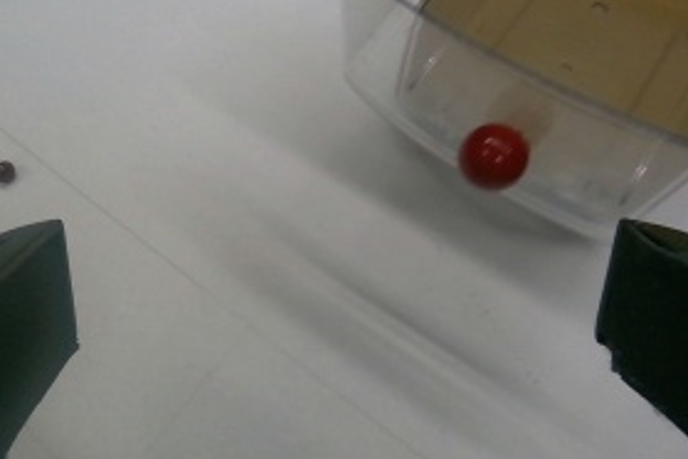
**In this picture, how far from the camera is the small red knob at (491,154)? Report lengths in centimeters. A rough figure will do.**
13

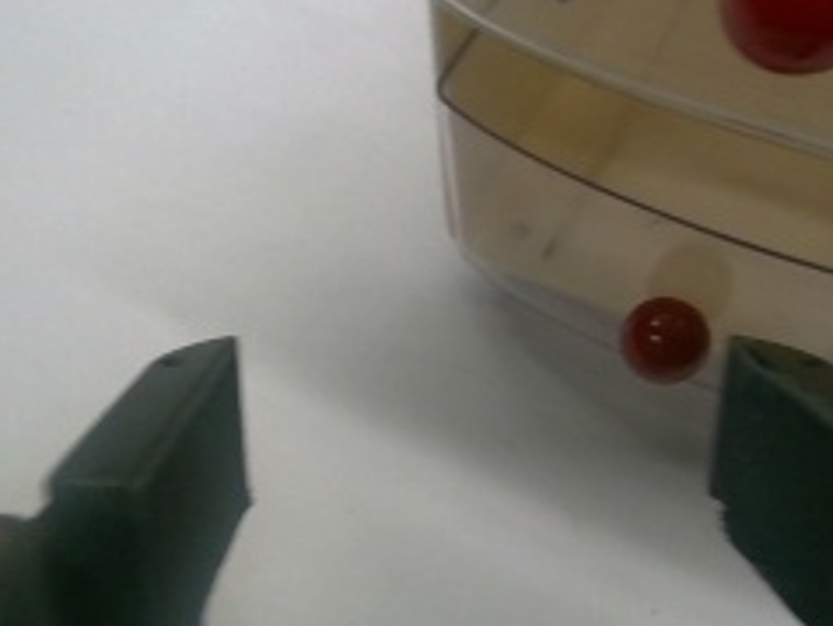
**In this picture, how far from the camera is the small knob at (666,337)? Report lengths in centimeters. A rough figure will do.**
15

